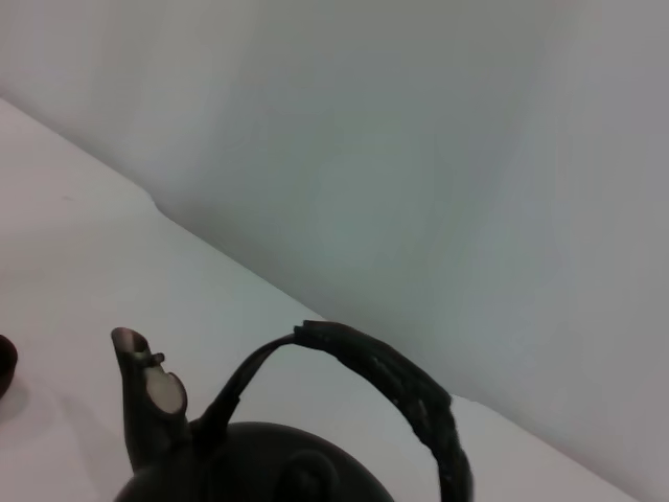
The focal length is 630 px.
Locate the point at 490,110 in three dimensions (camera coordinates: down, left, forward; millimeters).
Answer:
(-111, -116, 495)

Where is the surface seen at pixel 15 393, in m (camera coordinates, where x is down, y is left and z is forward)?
(0.079, 0.184, 0.360)

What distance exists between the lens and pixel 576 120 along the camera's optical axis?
466 mm

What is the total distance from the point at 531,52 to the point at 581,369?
0.246 metres

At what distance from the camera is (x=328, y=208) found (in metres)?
0.583

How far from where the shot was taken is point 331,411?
1.471 ft

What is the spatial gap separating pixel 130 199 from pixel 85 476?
371 mm

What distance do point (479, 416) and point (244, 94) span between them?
0.363 m

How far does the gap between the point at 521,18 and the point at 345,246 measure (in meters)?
0.238

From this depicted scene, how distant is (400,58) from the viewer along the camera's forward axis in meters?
0.525

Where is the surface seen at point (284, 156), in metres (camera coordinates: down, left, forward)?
(-0.091, 0.054, 0.598)

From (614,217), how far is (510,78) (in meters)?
0.128

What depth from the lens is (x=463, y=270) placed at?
530mm

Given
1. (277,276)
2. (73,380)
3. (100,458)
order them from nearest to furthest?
1. (100,458)
2. (73,380)
3. (277,276)

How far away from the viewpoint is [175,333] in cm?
46.6

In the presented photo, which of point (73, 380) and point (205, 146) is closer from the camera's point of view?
point (73, 380)

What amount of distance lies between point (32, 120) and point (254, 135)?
0.310 meters

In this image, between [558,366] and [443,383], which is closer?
[558,366]

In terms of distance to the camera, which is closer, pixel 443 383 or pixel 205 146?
pixel 443 383

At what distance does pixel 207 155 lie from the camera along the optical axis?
0.644 meters

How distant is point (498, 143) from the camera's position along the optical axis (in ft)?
1.630

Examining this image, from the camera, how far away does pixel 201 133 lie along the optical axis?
64.4cm

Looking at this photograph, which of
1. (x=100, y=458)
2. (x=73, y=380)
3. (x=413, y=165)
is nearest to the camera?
(x=100, y=458)
